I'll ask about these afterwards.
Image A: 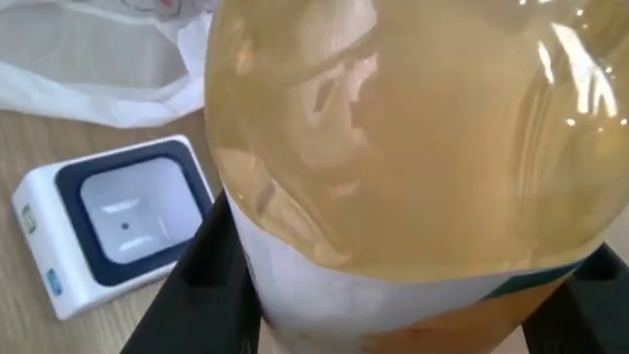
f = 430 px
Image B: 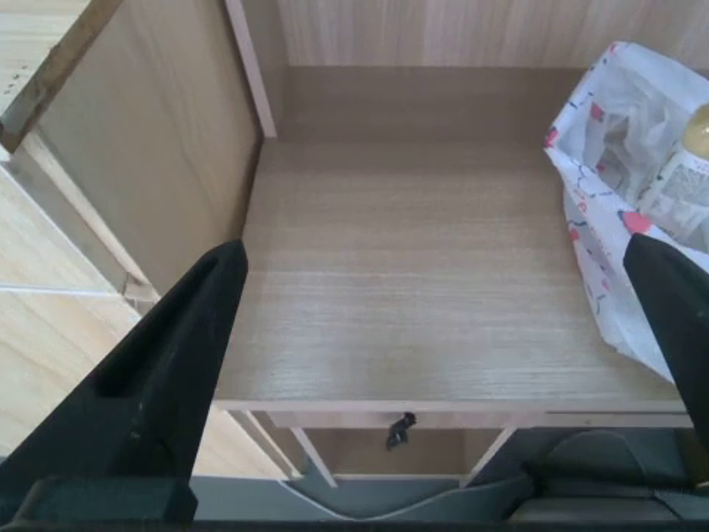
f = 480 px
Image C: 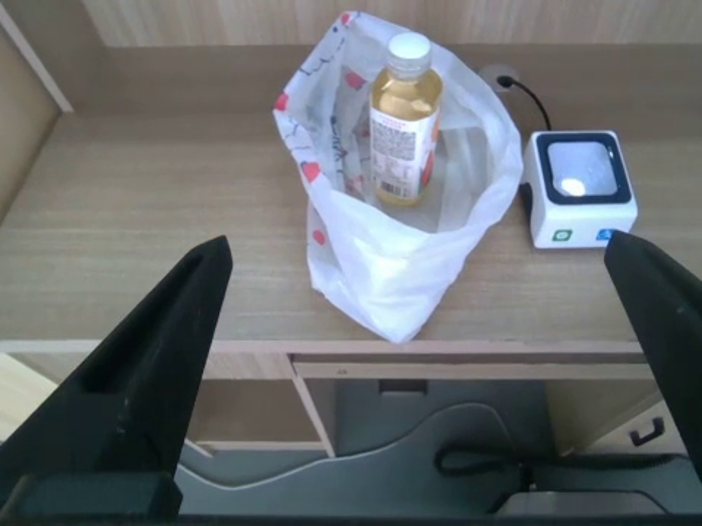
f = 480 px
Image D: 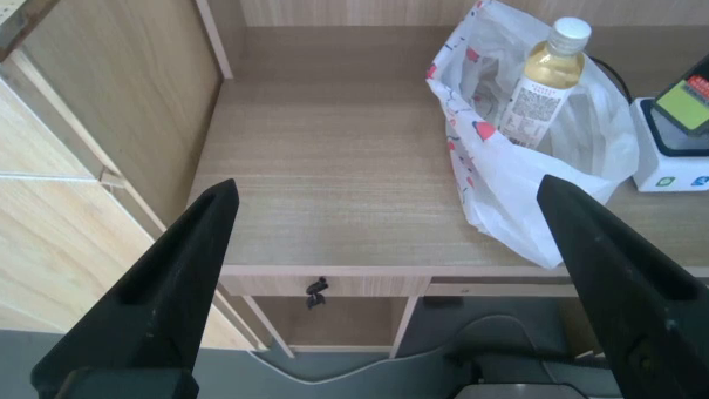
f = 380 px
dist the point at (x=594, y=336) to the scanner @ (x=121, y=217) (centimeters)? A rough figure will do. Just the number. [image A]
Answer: 29
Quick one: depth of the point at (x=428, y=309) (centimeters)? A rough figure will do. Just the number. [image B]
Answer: 46
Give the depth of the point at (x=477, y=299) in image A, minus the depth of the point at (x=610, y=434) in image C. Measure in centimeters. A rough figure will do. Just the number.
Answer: -75
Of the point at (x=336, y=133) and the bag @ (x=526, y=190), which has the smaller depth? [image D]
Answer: bag @ (x=526, y=190)
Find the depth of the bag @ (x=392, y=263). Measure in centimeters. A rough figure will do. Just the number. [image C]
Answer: 38
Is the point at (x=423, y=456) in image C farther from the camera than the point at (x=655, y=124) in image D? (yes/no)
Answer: Yes.
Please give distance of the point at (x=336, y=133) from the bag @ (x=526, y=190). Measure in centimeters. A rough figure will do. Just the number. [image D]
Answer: 27
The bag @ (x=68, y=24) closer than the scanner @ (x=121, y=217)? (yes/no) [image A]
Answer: No.
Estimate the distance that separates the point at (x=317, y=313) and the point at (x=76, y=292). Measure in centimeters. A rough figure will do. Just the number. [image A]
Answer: 25
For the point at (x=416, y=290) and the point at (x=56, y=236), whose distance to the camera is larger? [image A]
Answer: point at (x=56, y=236)
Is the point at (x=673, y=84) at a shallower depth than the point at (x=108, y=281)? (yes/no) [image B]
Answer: No.
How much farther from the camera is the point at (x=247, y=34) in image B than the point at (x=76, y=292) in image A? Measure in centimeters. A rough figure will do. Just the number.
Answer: 23
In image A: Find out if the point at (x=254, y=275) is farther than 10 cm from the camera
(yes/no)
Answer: No.
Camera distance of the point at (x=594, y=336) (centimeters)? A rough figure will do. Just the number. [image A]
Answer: 7
